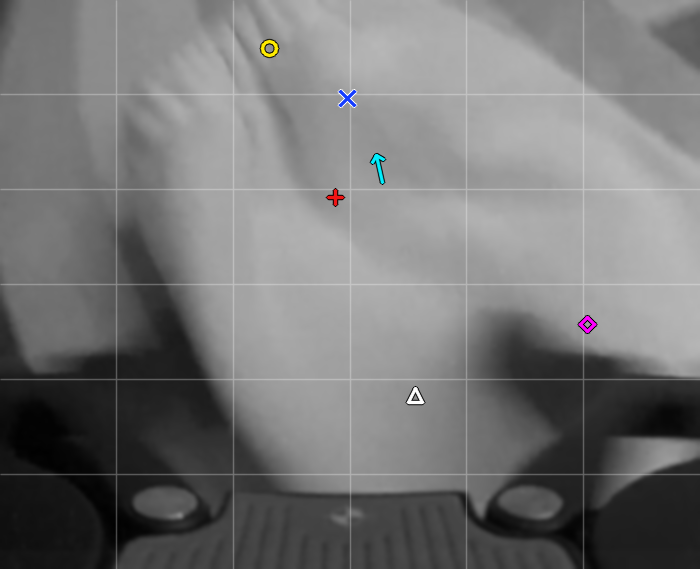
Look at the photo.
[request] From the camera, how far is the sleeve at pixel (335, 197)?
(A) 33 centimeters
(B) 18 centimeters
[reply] (B)
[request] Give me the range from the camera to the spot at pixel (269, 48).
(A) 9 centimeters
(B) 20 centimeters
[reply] (B)
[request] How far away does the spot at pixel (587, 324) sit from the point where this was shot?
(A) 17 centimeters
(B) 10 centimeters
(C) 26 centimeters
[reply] (A)
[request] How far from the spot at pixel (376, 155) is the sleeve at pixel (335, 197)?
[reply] 2 centimeters
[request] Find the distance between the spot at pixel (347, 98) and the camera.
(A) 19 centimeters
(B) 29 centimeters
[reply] (A)
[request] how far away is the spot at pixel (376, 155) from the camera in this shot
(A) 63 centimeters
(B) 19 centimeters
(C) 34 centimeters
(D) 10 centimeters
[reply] (B)
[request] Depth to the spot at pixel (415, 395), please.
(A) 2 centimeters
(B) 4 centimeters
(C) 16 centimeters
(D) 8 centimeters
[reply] (C)
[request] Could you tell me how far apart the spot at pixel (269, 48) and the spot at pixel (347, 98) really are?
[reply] 4 centimeters
